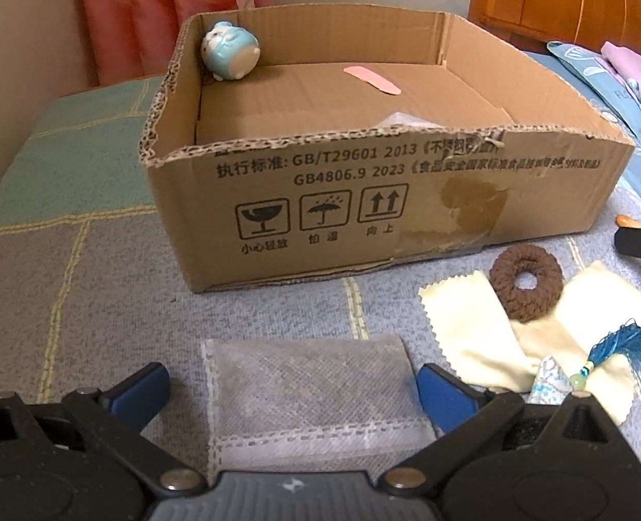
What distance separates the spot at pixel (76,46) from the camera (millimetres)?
431 millimetres.
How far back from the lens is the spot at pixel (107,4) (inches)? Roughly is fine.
17 inches.
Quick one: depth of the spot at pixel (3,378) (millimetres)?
133 millimetres.
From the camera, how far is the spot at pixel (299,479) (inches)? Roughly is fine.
2 inches.
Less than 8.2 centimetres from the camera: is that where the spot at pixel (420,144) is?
No.
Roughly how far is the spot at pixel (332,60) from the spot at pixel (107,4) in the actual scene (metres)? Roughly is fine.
0.41 metres.
